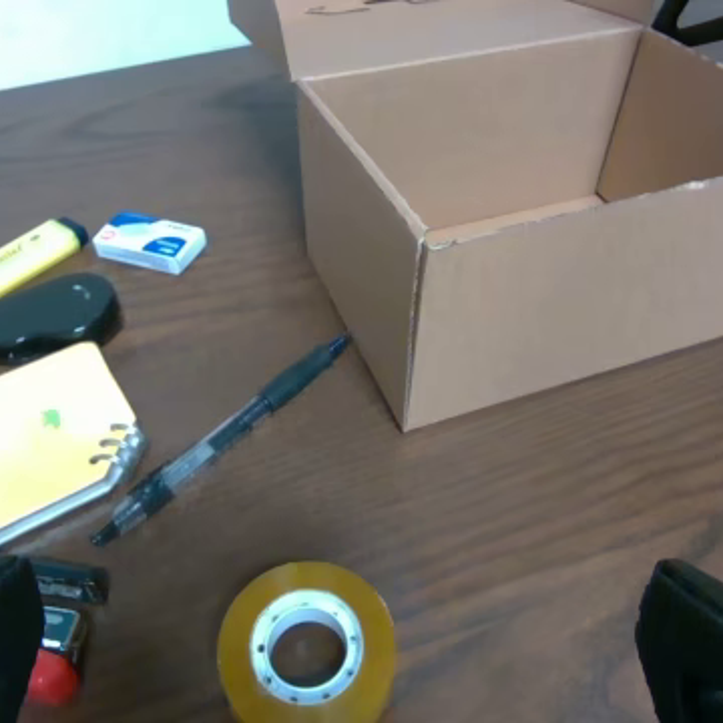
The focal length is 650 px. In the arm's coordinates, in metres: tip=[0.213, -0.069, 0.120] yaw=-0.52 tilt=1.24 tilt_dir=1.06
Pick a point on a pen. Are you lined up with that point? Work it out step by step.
Pen: at (153, 493)
Spot straight below the gripper: below the image
Offset right in the image ≈ -0.071 m
Offset up in the image ≈ 0.099 m
Image right, in the arm's axes = (cos(yaw), sin(yaw)) = (cos(-0.52), sin(-0.52)) = (0.868, -0.497)
Image up, in the arm's axes = (-sin(yaw), cos(yaw)) = (0.497, 0.868)
Move = offset right × image right + offset up × image up = -0.071 × (0.868, -0.497) + 0.099 × (0.497, 0.868) = (-0.012, 0.121) m
Target = tip + move = (0.213, -0.069) + (-0.012, 0.121) = (0.201, 0.052) m
Distance to move = √((-0.012)² + 0.121²) = 0.122 m
Lined up (within 0.02 m)? 0.122 ≥ 0.02, so no
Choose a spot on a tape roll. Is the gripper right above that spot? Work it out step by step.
Tape roll: at (310, 593)
Spot straight below the gripper: below the image
Offset right in the image ≈ -0.009 m
Offset up in the image ≈ 0.054 m
Image right, in the arm's axes = (cos(yaw), sin(yaw)) = (cos(-0.52), sin(-0.52)) = (0.868, -0.497)
Image up, in the arm's axes = (-sin(yaw), cos(yaw)) = (0.497, 0.868)
Move = offset right × image right + offset up × image up = -0.009 × (0.868, -0.497) + 0.054 × (0.497, 0.868) = (0.019, 0.051) m
Target = tip + move = (0.213, -0.069) + (0.019, 0.051) = (0.232, -0.018) m
Distance to move = √(0.019² + 0.051²) = 0.054 m
Lined up (within 0.02 m)? 0.054 ≥ 0.02, so no
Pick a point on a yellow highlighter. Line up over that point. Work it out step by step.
Yellow highlighter: at (55, 239)
Spot straight below the gripper: below the image
Offset right in the image ≈ -0.157 m
Offset up in the image ≈ 0.257 m
Image right, in the arm's axes = (cos(yaw), sin(yaw)) = (cos(-0.52), sin(-0.52)) = (0.868, -0.497)
Image up, in the arm's axes = (-sin(yaw), cos(yaw)) = (0.497, 0.868)
Move = offset right × image right + offset up × image up = -0.157 × (0.868, -0.497) + 0.257 × (0.497, 0.868) = (-0.009, 0.301) m
Target = tip + move = (0.213, -0.069) + (-0.009, 0.301) = (0.204, 0.232) m
Distance to move = √((-0.009)² + 0.301²) = 0.301 m
Lined up before the move (within 0.02 m)? 0.301 ≥ 0.02, so no
